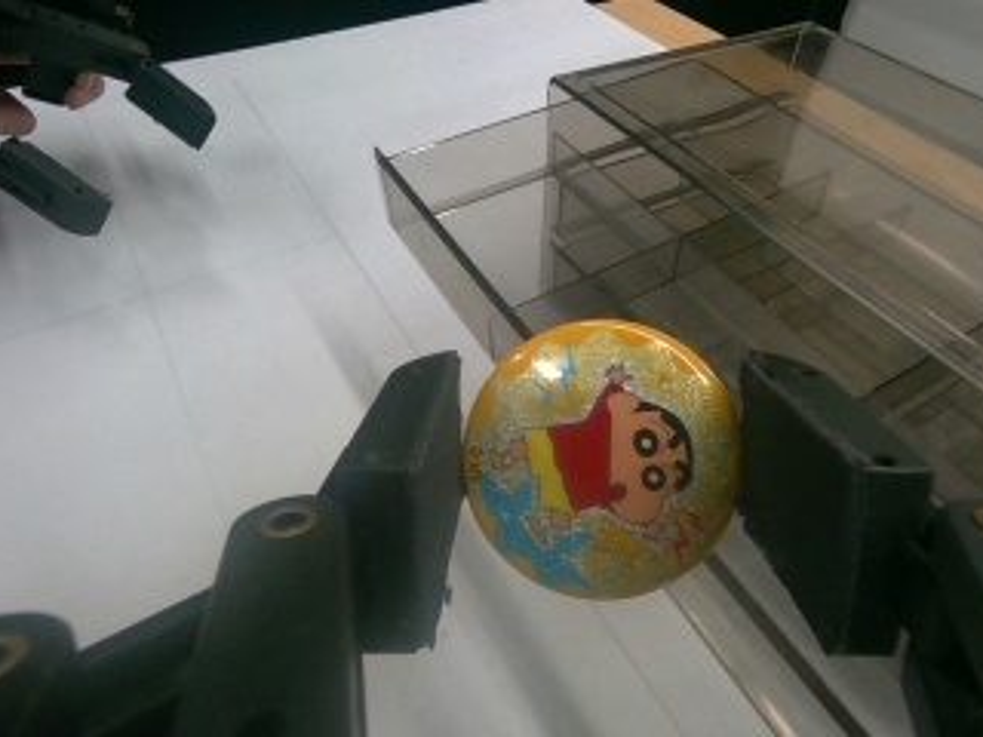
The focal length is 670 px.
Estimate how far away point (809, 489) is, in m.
0.076
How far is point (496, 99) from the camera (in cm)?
44.0
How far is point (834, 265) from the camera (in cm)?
16.3
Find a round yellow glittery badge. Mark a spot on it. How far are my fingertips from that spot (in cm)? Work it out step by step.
Where the fingertips would meet: at (595, 406), depth ≈ 11.2 cm
Round yellow glittery badge: at (600, 443), depth ≈ 8.5 cm
Forward = object depth - fingertip depth = 8.5 - 11.2 = -2.7 cm
Right of the fingertips ≈ -0.1 cm
Down from the fingertips ≈ 0.3 cm
Distance = √(forward² + right² + down²) = √((-2.7)² + (-0.1)² + 0.3²) = 2.7 cm
